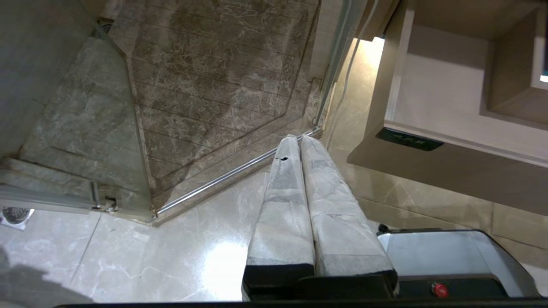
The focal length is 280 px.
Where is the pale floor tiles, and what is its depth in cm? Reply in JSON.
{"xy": [128, 257], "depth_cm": 77.9}
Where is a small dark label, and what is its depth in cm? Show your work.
Position in the image: (409, 139)
Opposite edges: (378, 132), (438, 147)
Apparent size = √((438 - 378)² + (147 - 132)²) = 62 px
True size ≈ 10.1 cm
Depth = focal length × true size / apparent size = 280 × 10.1 / 62 = 45.6 cm
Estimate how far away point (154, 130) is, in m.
0.863
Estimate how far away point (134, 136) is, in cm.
78.7
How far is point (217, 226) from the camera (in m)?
0.805
